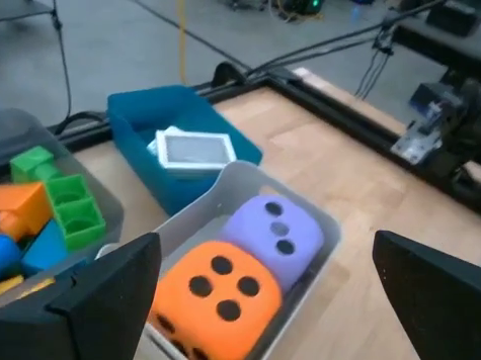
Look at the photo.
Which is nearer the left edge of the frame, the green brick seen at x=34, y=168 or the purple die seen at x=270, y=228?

the green brick

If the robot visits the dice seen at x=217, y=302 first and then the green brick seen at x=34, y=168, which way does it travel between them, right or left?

left

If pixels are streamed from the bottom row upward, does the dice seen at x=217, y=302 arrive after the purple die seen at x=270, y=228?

no

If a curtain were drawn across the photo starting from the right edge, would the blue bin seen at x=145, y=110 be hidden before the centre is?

no

